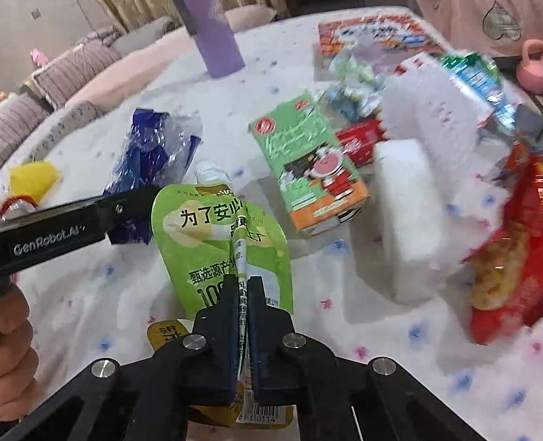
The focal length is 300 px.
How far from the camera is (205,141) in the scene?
30.5 centimetres

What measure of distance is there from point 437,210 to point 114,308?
22.3 centimetres

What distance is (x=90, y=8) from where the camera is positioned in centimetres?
187.3

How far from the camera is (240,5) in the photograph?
5.831 ft

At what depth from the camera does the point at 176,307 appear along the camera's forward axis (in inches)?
7.23

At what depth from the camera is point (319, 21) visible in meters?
0.503

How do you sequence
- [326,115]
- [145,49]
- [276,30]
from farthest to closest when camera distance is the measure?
[145,49] > [276,30] > [326,115]

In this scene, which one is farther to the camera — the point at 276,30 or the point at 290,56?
the point at 276,30

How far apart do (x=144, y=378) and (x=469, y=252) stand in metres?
0.172

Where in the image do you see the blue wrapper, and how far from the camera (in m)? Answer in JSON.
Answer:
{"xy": [146, 152], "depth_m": 0.182}

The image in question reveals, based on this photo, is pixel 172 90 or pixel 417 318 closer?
pixel 417 318

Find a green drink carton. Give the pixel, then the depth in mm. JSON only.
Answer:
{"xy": [309, 166], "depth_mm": 180}

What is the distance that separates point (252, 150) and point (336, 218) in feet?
0.421

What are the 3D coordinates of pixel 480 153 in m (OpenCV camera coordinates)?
(0.168, -0.050, 0.187)

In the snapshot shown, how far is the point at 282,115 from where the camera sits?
193 mm

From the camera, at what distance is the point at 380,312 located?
14.3 cm

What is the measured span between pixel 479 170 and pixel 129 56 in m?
2.252

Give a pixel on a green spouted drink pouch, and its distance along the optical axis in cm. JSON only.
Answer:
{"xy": [218, 233], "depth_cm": 13.6}

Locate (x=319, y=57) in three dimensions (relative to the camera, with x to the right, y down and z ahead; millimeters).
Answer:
(76, -234, 376)

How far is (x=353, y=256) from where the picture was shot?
0.170m
